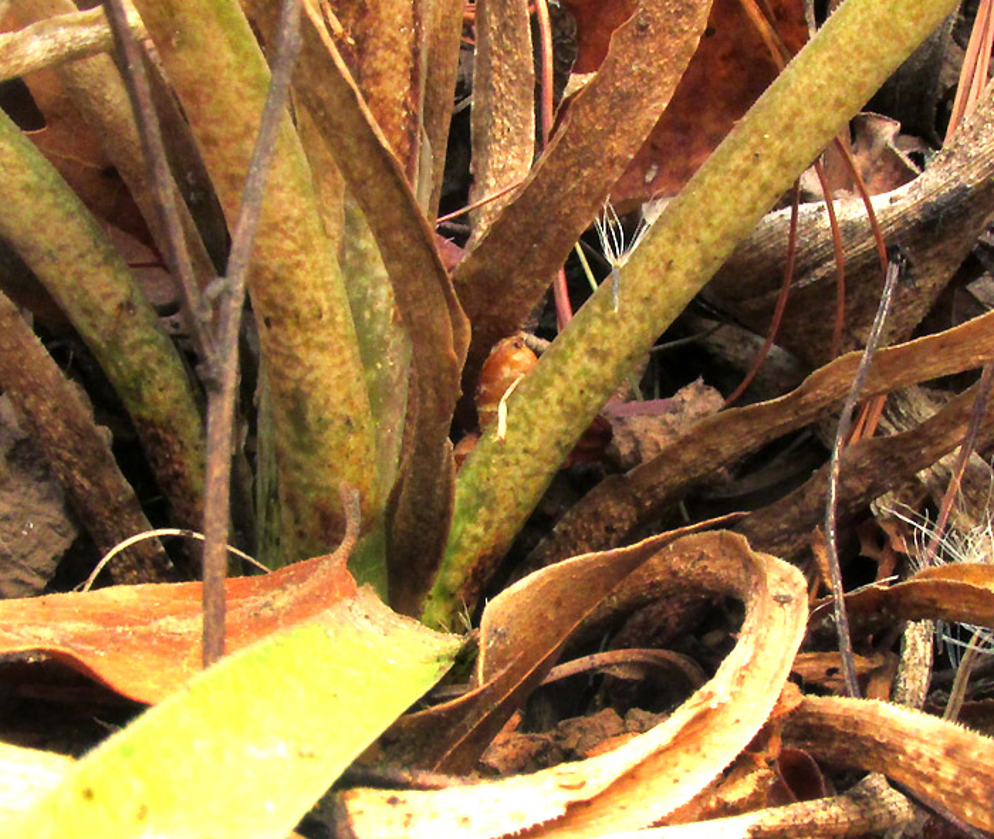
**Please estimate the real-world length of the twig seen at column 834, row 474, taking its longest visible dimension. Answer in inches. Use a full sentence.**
Lengthwise, the twig seen at column 834, row 474 comes in at around 2.0 in.

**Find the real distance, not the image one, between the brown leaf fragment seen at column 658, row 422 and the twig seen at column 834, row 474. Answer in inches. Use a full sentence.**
The direct distance between the brown leaf fragment seen at column 658, row 422 and the twig seen at column 834, row 474 works out to 1.0 in.

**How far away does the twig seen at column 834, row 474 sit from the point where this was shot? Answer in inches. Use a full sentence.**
The twig seen at column 834, row 474 appears at a camera distance of 6.6 in.

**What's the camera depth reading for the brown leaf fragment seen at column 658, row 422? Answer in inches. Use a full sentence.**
The photo places the brown leaf fragment seen at column 658, row 422 at a depth of 7.3 in.

